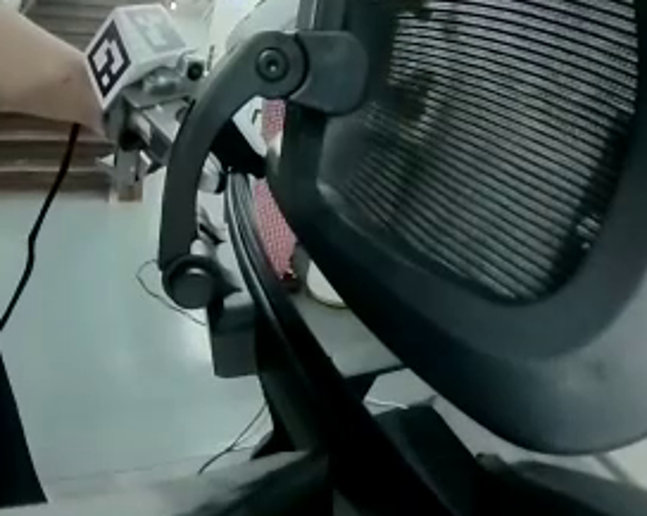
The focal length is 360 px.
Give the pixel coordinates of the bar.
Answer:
(331, 410)

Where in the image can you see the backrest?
(543,74)

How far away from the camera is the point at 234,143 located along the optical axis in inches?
14.33

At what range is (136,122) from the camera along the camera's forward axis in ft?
1.050

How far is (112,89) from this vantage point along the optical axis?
30.4 cm

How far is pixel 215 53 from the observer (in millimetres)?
4092

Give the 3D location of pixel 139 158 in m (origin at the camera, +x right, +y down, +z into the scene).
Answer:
(-0.190, -0.101, 0.356)

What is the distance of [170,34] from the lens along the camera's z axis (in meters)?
0.333

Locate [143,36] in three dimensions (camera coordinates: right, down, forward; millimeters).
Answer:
(-175, -205, 304)

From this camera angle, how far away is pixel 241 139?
1.195 ft

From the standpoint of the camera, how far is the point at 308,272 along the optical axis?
1.581 meters

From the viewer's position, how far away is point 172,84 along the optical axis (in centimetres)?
33.2
